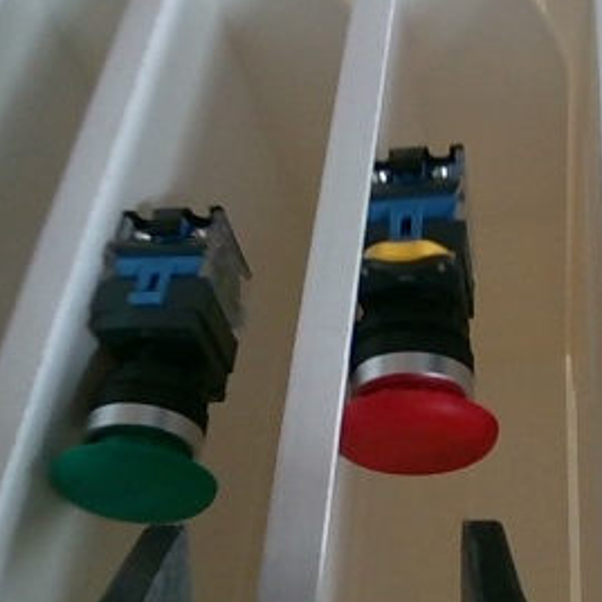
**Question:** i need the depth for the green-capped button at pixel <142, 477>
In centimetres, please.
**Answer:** 20.4 centimetres.

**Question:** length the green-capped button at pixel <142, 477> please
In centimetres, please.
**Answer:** 3.8 centimetres.

